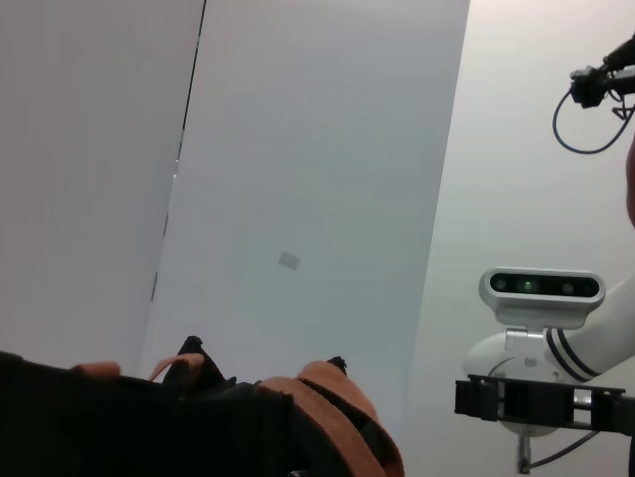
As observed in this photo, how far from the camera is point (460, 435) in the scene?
2.284 meters

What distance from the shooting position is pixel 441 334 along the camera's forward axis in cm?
228.9

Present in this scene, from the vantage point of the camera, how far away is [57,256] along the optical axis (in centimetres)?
72.7

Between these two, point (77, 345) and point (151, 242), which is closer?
point (77, 345)

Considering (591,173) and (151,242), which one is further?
(591,173)

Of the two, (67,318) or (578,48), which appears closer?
(67,318)

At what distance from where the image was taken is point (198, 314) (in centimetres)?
94.4

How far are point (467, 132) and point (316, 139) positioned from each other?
4.481 feet

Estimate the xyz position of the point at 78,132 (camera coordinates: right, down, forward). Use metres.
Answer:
(-0.278, -0.124, 0.729)

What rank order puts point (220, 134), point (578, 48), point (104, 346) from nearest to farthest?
point (104, 346) < point (220, 134) < point (578, 48)

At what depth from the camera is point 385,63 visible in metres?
0.934

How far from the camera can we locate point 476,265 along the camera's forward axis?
7.366 feet

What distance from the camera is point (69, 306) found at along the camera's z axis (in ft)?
2.518

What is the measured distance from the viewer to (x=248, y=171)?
953 mm

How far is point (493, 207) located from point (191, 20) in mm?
1519

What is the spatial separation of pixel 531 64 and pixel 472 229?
0.588 metres

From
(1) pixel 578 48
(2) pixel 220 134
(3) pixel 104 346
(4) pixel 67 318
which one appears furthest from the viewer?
(1) pixel 578 48

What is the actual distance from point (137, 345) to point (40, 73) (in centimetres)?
44.2

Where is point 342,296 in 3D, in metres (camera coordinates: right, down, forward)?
(0.037, 0.086, 0.911)

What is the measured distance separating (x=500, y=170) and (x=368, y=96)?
1364mm

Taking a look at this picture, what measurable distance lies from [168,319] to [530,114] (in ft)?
5.252

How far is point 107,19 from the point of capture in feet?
2.461

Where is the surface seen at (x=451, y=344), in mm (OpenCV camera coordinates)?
(491, 390, 2285)
